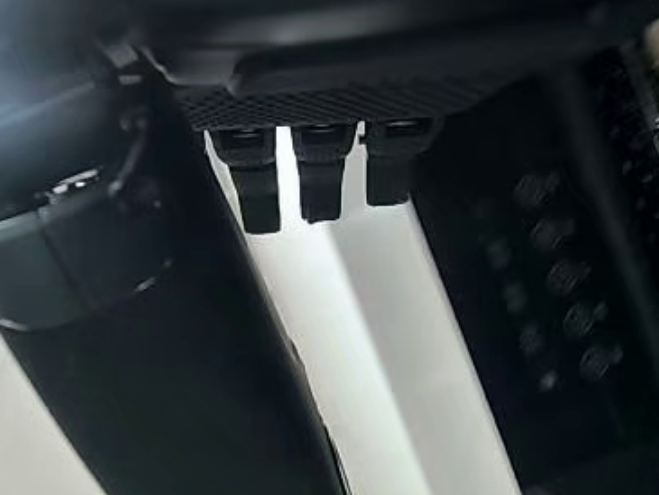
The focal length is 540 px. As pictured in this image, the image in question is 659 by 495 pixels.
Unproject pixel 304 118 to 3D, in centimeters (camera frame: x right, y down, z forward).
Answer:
(-0.4, -2.0, 8.6)

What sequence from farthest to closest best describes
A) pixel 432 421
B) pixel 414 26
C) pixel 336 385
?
pixel 336 385 → pixel 432 421 → pixel 414 26

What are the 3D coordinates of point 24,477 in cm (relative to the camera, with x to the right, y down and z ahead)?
(-30.5, 23.2, 50.0)

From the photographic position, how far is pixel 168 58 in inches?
2.10

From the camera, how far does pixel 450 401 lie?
6.24 inches

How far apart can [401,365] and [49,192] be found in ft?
0.46

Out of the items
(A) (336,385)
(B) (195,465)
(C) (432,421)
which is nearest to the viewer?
(B) (195,465)

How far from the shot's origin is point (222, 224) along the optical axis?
0.07 metres

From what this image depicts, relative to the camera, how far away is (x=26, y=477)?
19.70 inches

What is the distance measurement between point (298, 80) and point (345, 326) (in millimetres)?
147

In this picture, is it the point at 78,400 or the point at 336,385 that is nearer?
the point at 78,400

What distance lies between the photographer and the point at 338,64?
2.16 inches

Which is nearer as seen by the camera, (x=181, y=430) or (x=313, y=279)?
(x=181, y=430)

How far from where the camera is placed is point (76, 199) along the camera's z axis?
0.178ft

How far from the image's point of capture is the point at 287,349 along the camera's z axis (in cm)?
8.3

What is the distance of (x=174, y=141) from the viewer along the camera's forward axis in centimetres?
5.9

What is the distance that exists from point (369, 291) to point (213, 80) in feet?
0.42

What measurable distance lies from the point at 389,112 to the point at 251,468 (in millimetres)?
57

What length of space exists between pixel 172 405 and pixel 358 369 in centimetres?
13.8

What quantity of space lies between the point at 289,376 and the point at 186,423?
0.058 feet

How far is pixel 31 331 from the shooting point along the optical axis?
0.06 meters

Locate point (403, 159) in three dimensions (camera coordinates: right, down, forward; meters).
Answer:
(0.018, -0.022, 0.145)

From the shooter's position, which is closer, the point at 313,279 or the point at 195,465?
the point at 195,465
